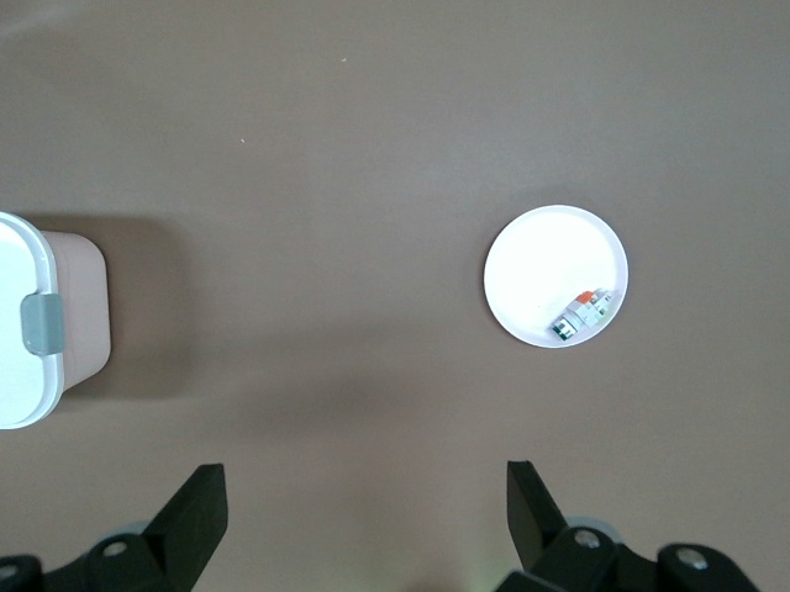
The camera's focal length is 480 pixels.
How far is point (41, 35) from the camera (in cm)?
61.7
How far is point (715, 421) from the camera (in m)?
0.65
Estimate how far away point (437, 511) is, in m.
0.68
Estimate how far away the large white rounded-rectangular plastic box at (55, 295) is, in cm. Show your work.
Actual size ≈ 20.1 cm
Edge pixels: (55, 232), (55, 406)
Size in the image = 406 − 232 = 174 px
Depth = focal length × actual size ÷ size in the image = 480 × 20.1 ÷ 174 = 55.4 cm
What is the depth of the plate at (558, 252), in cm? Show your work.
Actual size ≈ 18.6 cm
Edge pixels: (484, 276), (627, 276)
Size in the image = 627 − 484 = 143 px
Depth = focal length × actual size ÷ size in the image = 480 × 18.6 ÷ 143 = 62.4 cm
